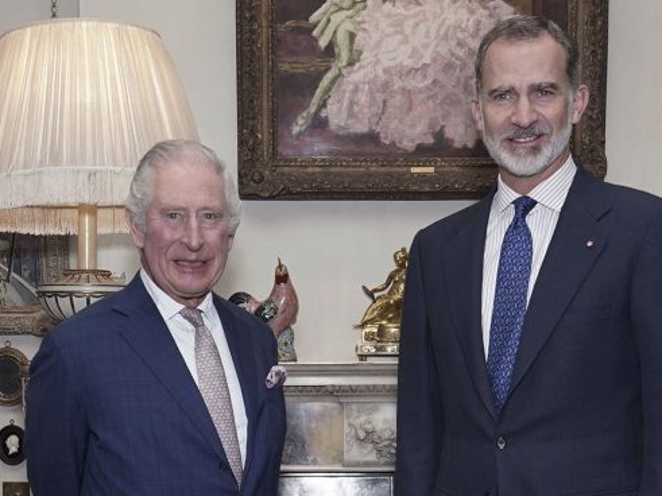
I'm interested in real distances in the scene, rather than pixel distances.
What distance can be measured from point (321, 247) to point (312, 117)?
1.61 feet

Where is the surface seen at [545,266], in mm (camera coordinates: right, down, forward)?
(420, 36, 1847)

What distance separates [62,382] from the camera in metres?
1.72

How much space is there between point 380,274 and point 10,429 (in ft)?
5.61

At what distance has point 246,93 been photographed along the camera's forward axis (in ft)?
11.5

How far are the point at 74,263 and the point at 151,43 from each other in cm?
153

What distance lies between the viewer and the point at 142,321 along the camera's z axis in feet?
5.94

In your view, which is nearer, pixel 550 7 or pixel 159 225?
pixel 159 225

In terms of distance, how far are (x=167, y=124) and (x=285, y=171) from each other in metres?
0.99

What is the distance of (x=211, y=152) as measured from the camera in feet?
6.06

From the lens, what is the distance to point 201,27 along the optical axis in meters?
3.58

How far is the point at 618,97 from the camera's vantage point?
3.59m

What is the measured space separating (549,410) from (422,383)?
0.35 m

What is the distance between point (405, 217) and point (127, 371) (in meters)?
2.01

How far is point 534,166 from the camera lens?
1.88 m

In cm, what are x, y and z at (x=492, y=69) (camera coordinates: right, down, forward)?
(33, -36, 191)

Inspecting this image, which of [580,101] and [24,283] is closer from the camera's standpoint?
[580,101]

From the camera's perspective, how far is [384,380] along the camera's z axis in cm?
333

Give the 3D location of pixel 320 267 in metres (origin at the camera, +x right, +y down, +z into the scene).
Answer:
(-0.04, 0.07, 3.62)

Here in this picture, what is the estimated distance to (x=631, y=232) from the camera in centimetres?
181

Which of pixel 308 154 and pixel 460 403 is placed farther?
pixel 308 154
